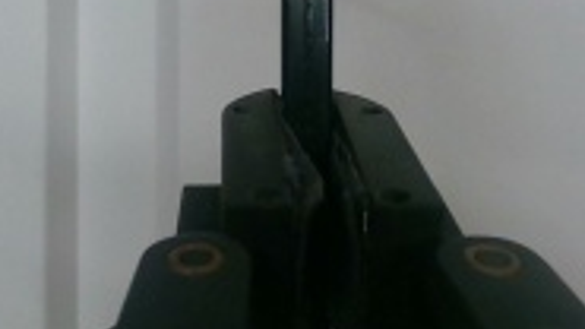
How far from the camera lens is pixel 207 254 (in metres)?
0.075

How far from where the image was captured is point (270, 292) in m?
0.081

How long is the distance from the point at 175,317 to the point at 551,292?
0.119ft

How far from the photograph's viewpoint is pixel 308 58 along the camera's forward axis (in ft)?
0.315

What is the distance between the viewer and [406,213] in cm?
7.7

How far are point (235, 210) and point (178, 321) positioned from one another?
1.7 centimetres

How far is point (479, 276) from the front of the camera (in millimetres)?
72

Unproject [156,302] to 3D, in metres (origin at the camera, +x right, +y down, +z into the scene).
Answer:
(-0.013, 0.013, 0.066)

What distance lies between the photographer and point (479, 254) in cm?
7.6

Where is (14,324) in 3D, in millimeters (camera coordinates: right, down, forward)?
(-69, 40, 169)

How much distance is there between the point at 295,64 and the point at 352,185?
0.070 ft

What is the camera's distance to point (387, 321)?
0.266 feet

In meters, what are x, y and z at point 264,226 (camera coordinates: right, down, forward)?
(-0.003, 0.007, 0.078)

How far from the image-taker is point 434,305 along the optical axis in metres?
0.074

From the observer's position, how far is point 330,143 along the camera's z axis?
0.325 feet
